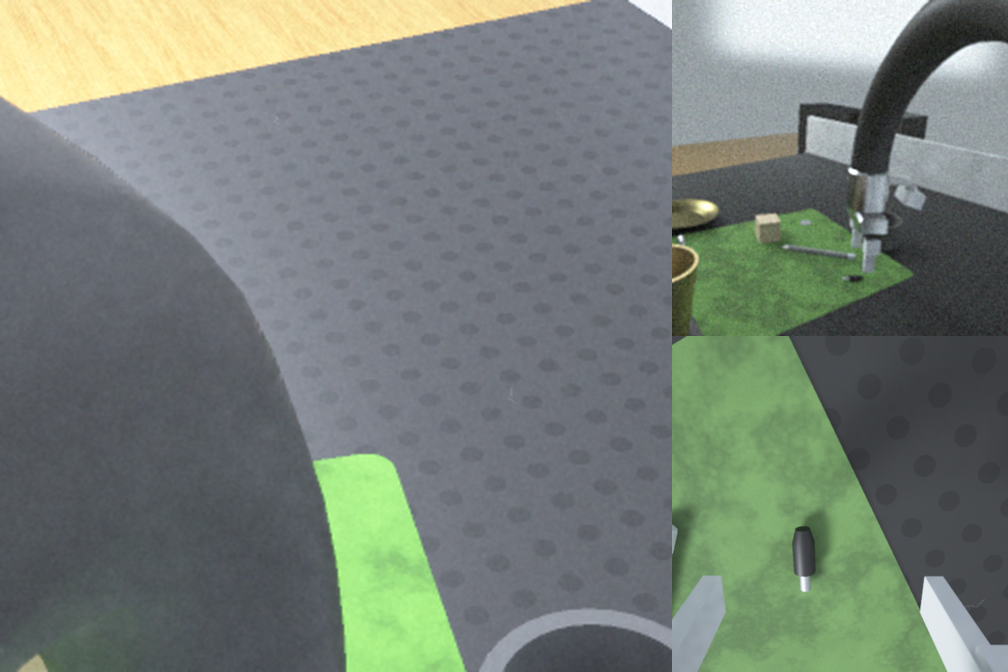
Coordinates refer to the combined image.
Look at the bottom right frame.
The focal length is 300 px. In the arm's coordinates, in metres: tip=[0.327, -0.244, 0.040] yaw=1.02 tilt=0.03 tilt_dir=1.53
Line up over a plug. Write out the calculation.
Plug: at (803, 556)
Spot straight below the gripper: (820, 538)
Offset right in the picture ≈ -0.008 m
Offset up in the picture ≈ -0.004 m
Picture right, in the arm's axes = (cos(yaw), sin(yaw)) = (cos(1.02), sin(1.02)) = (0.523, 0.852)
Picture up, in the arm's axes = (-sin(yaw), cos(yaw)) = (-0.852, 0.523)
Move = offset right · picture right + offset up · picture up = -0.008 · (0.523, 0.852) + (-0.004) · (-0.852, 0.523) = (-0.001, -0.009) m
New position = tip + move = (0.327, -0.244) + (-0.001, -0.009) = (0.326, -0.253) m
Length of the move = √((-0.001)² + (-0.009)²) = 0.009 m
Lined up already (within 0.02 m)? 0.009 < 0.02, so yes
